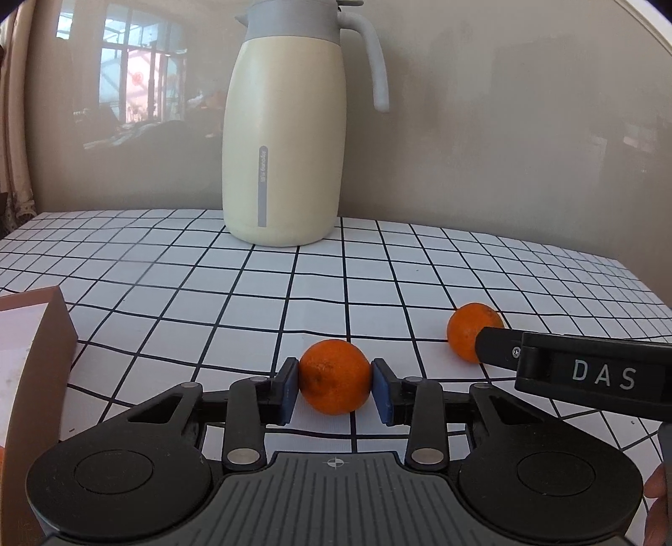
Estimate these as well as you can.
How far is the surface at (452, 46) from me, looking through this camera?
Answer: 30.6 cm
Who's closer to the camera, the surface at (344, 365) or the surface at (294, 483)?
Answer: The surface at (294, 483)
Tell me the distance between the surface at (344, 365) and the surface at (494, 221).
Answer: 41.1 cm
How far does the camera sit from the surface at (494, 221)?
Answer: 43.7 cm
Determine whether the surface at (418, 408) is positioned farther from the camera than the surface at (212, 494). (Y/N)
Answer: Y
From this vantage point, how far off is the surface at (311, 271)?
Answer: 28.3 cm
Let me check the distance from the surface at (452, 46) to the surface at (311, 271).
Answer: 36.0 cm
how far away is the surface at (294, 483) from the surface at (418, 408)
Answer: 4.3 cm
